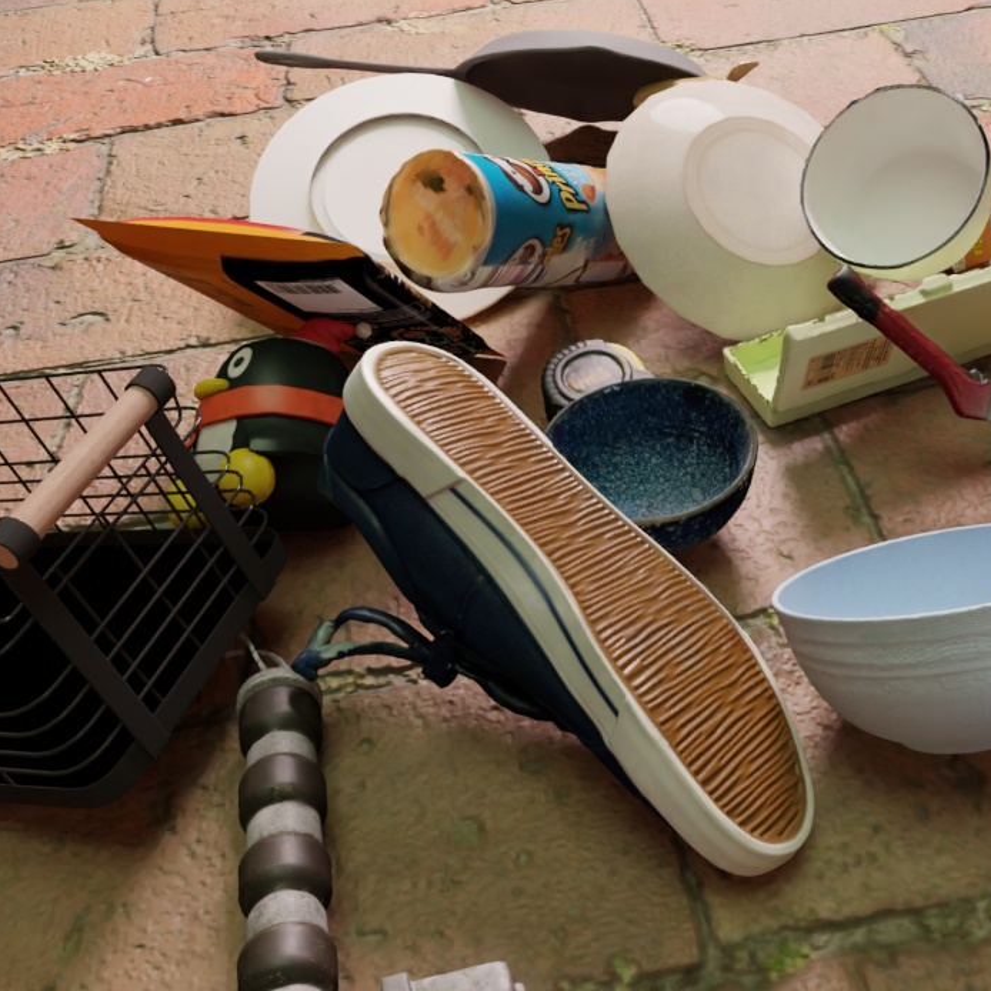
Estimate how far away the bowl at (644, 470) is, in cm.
69.4
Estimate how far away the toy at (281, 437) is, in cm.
71.4
